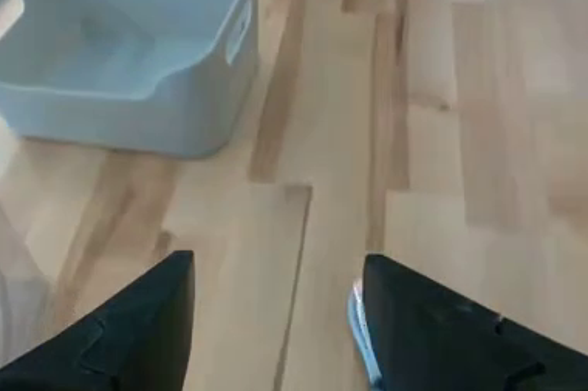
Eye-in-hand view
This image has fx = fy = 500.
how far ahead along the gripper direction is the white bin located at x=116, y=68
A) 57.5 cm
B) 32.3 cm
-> B)
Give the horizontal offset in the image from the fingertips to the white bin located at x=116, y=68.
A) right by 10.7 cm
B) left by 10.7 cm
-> B)
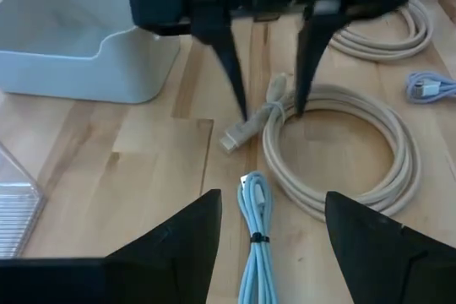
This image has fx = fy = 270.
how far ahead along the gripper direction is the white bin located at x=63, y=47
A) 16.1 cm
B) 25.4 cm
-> B)
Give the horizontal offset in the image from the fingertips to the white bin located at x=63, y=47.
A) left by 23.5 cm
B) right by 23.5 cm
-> A)
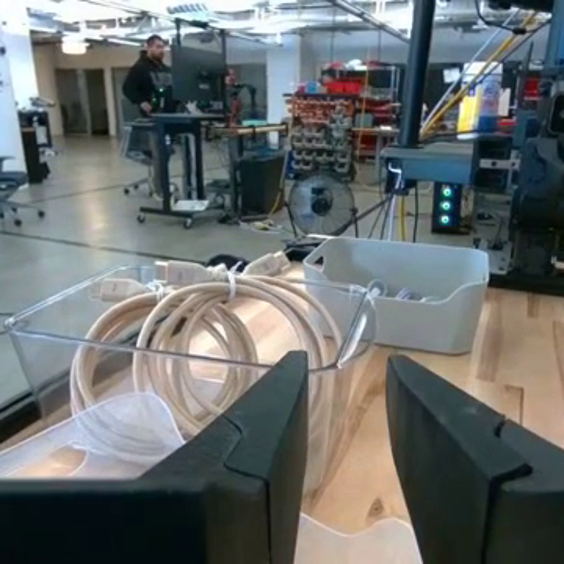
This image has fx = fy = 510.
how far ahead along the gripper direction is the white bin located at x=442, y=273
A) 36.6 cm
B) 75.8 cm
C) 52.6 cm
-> A)
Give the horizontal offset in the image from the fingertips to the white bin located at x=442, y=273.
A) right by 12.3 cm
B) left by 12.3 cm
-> A)
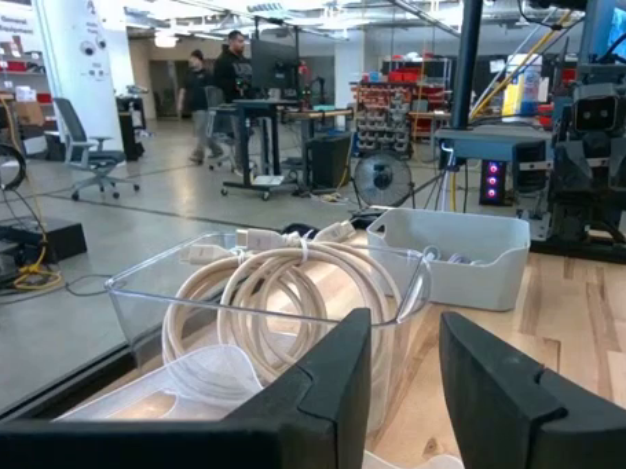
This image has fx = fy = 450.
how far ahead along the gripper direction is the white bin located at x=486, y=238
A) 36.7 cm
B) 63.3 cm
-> A)
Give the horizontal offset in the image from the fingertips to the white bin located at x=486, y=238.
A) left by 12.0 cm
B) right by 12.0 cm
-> B)
